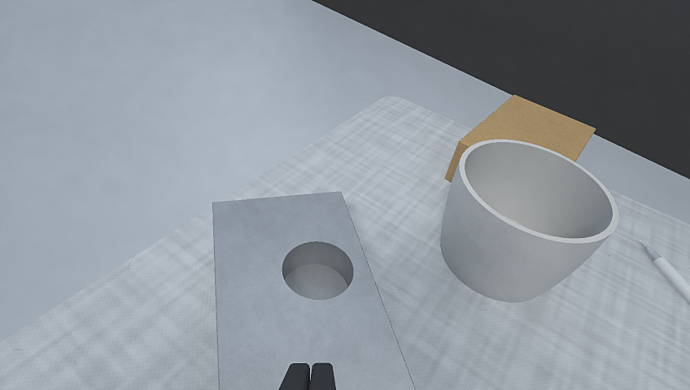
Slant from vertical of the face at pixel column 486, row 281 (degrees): 11
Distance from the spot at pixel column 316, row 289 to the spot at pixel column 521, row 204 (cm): 16.5
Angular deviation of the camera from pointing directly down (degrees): 48
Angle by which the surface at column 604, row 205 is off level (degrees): 90
